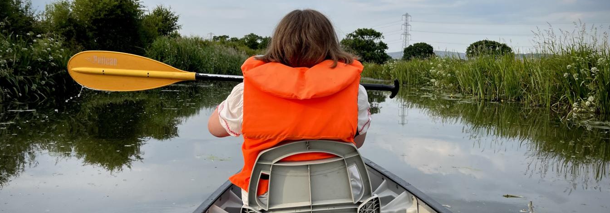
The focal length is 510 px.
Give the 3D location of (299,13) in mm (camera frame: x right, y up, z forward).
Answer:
(-22, 363, 1986)

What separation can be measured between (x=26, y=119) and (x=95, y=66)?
152 inches

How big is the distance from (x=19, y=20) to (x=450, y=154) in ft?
35.8

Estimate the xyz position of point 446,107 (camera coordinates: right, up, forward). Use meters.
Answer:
(2.65, -0.02, 9.56)

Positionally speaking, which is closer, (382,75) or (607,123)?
(607,123)

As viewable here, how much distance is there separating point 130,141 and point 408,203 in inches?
142

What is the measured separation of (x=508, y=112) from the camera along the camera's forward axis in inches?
329

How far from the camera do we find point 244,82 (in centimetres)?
185

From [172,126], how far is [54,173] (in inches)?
101

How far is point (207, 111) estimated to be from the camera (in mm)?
8240

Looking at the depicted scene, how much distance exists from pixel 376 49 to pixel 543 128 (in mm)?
51916

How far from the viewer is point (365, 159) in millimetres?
3544

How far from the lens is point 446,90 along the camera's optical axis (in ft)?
47.5

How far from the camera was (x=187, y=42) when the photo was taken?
1710 centimetres

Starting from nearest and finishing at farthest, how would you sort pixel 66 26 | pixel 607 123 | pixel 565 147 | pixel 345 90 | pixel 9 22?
pixel 345 90, pixel 565 147, pixel 607 123, pixel 9 22, pixel 66 26

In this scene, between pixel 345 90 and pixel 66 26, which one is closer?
pixel 345 90

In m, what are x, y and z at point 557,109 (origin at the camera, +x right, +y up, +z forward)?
(4.14, -0.06, 8.36)

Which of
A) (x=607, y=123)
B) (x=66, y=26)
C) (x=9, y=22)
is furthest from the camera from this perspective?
(x=66, y=26)

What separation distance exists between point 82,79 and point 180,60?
507 inches

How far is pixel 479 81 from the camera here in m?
11.0

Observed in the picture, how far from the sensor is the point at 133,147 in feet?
16.4

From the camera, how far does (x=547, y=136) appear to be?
599 cm

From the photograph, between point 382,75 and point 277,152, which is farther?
point 382,75
